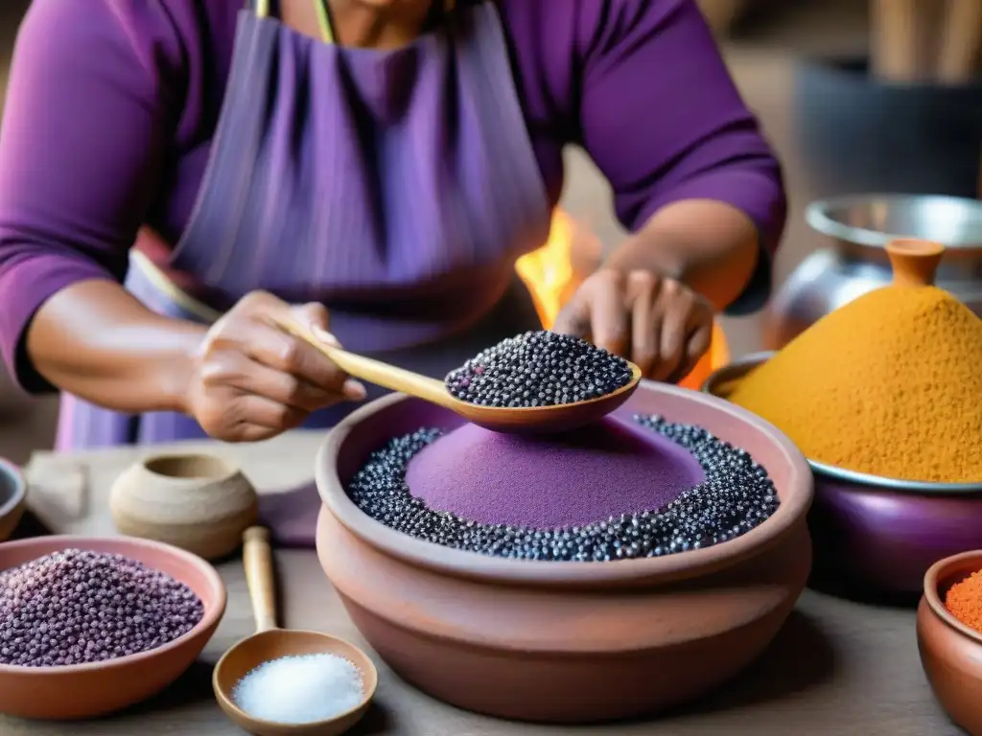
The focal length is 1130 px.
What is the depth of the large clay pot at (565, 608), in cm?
64.1
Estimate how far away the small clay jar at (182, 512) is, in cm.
87.8
